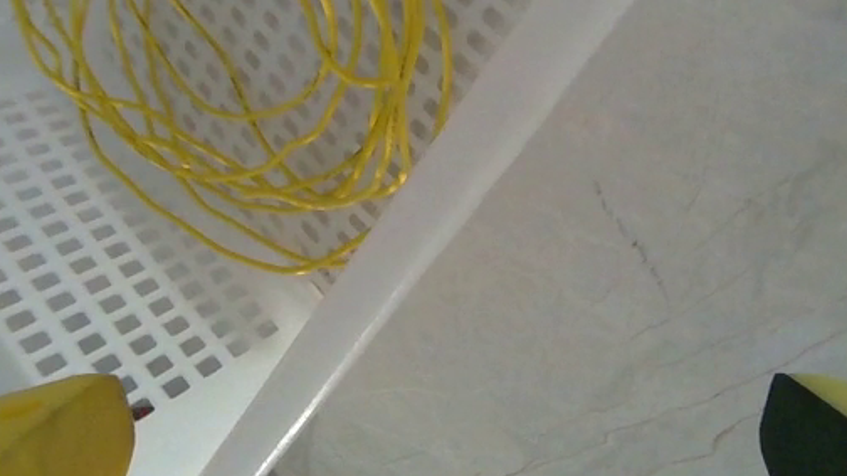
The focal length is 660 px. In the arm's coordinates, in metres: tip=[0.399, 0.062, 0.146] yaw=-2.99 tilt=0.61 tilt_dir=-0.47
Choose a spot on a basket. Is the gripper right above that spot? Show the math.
Basket: pixel (44, 276)
Spot straight below the gripper: (654, 229)
Error right in the image ≈ -0.212 m
Error up in the image ≈ -0.026 m
Image right, in the arm's axes = (cos(yaw), sin(yaw)) = (cos(-2.99), sin(-2.99)) = (-0.989, -0.151)
Image up, in the arm's axes = (-sin(yaw), cos(yaw)) = (0.151, -0.989)
Move = error right × image right + error up × image up = -0.212 × (-0.989, -0.151) + (-0.026) × (0.151, -0.989) = (0.206, 0.058) m
New position = tip + move = (0.399, 0.062) + (0.206, 0.058) = (0.605, 0.120) m
Distance to move = √(0.206² + 0.058²) = 0.214 m
Lined up (within 0.02 m)? 0.214 ≥ 0.02, so no
